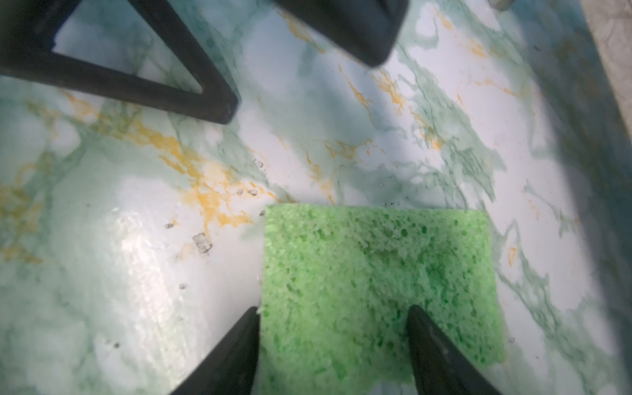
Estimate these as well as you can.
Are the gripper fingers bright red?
No, they're dark grey or black.
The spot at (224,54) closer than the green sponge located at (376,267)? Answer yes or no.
no
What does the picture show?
A green sponge-like block lies on a marble-patterned surface, with dark gripper fingers at the bottom edge and a black object at the top.
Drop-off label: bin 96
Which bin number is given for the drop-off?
Bin 96
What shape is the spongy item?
Roughly rectangular.
